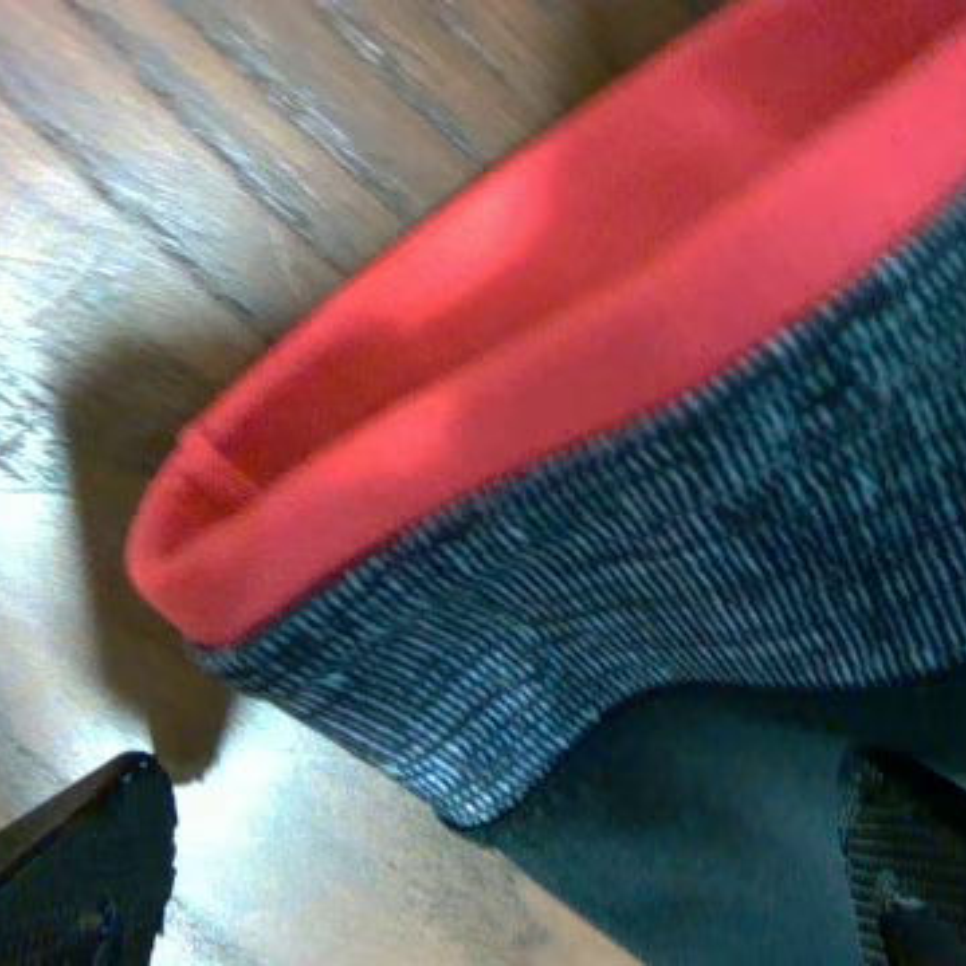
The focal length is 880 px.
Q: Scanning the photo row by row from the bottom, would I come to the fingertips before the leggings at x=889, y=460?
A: Yes.
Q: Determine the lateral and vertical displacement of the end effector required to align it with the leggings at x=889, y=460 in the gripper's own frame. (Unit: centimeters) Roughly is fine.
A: Shift 3 cm right and 5 cm up.
